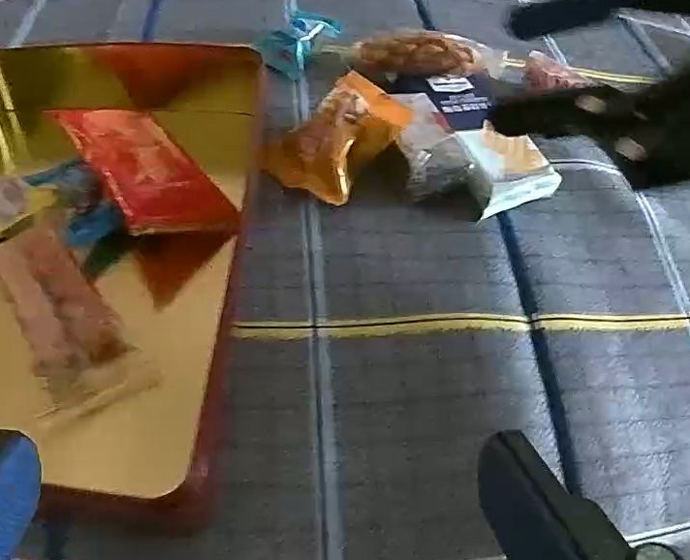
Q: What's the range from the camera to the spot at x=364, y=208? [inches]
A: around 12.2 inches
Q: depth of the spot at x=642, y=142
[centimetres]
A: around 18.3 centimetres
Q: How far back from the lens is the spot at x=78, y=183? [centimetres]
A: around 26.8 centimetres
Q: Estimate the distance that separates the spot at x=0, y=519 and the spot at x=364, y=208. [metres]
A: around 0.248 metres
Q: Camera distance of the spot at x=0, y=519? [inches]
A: around 3.3 inches
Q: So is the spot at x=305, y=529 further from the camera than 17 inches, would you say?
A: no
